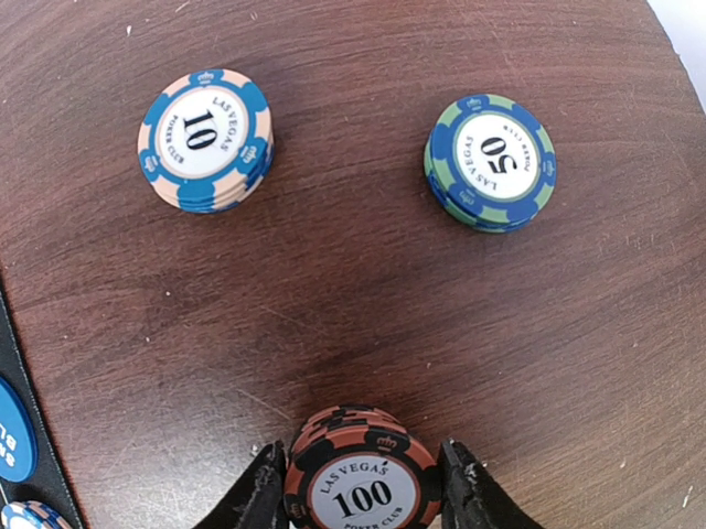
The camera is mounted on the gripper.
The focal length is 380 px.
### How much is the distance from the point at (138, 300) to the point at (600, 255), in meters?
0.157 meters.

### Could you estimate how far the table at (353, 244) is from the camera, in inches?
4.3 inches.

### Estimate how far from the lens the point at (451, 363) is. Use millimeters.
109 millimeters.

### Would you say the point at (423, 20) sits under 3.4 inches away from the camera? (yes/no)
No.

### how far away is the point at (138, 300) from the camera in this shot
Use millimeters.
105 millimeters.

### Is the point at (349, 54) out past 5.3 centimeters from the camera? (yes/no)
Yes.

